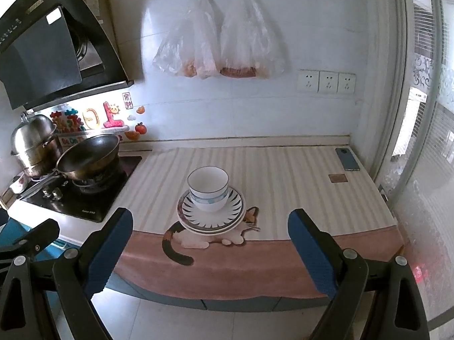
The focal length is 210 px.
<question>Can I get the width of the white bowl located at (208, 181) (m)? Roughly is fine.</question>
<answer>0.11 m.</answer>
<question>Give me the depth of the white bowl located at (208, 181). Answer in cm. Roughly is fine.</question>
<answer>58 cm.</answer>
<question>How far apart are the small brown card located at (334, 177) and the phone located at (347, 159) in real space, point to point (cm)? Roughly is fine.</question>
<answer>16 cm.</answer>
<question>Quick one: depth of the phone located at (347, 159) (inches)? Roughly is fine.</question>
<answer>30 in.</answer>
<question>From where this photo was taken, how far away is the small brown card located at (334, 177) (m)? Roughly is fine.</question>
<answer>0.69 m.</answer>
